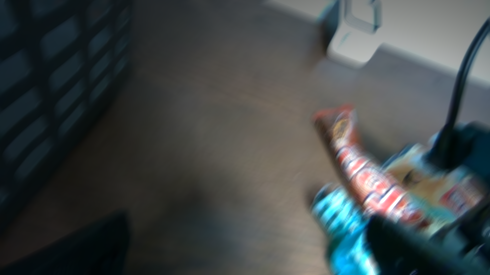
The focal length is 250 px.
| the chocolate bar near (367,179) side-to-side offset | right: 12.9 centimetres |
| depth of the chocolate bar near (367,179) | 26.3 centimetres |
